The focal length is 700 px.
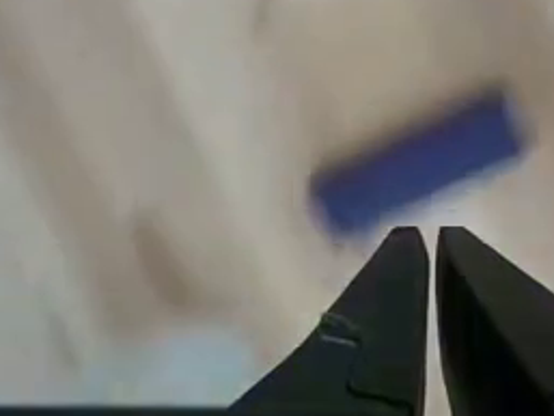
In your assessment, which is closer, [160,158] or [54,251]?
[160,158]

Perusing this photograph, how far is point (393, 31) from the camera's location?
235mm

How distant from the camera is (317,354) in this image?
0.068 meters

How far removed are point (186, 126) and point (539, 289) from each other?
196 mm

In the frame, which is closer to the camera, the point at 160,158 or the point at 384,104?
the point at 384,104

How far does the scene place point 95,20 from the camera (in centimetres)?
25.8

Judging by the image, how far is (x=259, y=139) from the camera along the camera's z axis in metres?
0.258

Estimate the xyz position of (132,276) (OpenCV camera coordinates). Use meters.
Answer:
(-0.055, 0.026, 0.287)

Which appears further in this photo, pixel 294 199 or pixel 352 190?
pixel 294 199

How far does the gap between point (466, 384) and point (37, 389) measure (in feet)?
0.853

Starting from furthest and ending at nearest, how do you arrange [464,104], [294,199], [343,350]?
[294,199] > [464,104] > [343,350]

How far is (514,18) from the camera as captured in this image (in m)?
0.225

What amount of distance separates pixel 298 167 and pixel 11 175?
0.112 meters

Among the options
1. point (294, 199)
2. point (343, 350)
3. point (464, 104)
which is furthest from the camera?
point (294, 199)

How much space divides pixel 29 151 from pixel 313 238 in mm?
113

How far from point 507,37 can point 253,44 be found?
0.291 feet

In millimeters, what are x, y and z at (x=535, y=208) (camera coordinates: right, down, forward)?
(93, 0, 243)

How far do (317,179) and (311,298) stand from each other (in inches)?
1.86

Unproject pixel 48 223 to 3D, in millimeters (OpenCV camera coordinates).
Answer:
(-87, 5, 287)

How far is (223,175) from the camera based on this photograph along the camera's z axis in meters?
0.266

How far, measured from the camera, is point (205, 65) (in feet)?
0.833

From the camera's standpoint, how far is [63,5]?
0.259m

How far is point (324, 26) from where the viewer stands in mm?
240
